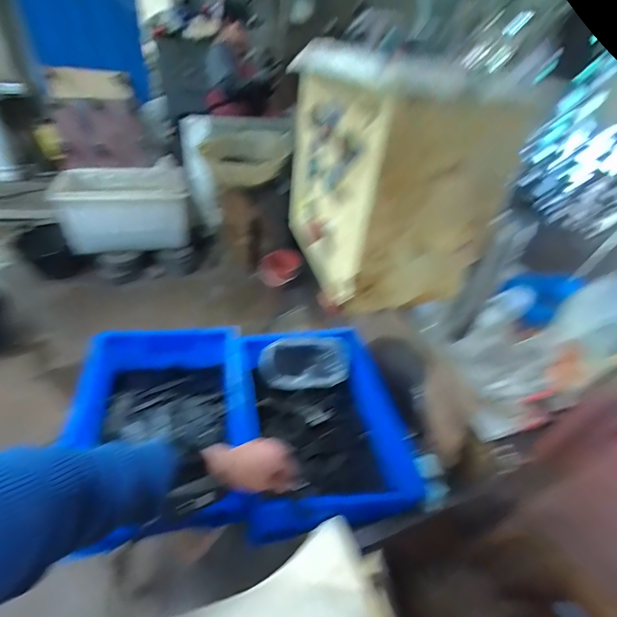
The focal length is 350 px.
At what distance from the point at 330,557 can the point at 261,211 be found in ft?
5.96

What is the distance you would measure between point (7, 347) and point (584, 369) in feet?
6.98

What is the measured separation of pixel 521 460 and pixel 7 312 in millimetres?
2033

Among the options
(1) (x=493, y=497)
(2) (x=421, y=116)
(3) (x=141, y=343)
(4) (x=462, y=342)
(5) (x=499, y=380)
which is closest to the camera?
(2) (x=421, y=116)

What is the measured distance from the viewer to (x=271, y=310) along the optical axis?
6.772 feet

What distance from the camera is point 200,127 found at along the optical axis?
91.36 inches

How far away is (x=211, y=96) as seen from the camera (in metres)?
2.47

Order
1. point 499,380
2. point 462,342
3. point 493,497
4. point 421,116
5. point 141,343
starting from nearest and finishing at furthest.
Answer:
point 421,116
point 493,497
point 499,380
point 462,342
point 141,343

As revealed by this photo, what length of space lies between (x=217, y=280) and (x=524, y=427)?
6.330 ft

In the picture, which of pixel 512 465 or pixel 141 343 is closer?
pixel 512 465

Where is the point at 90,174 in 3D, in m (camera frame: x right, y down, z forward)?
(-1.296, -0.794, 2.107)

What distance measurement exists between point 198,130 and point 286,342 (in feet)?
6.78

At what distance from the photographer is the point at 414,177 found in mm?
406

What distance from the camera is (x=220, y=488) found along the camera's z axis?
0.42m

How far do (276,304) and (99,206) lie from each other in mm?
1125

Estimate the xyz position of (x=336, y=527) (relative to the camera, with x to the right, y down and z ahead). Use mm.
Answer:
(43, 333, 540)

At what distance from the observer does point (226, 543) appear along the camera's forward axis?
101.7cm

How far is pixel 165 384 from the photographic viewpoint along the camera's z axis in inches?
31.82

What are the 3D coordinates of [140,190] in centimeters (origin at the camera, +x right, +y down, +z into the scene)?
(-101.0, -71.3, 213.2)

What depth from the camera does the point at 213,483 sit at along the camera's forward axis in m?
0.42

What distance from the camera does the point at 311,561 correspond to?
1.667 ft

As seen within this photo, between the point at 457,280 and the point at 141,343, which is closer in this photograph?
the point at 457,280

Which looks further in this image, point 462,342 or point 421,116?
point 462,342
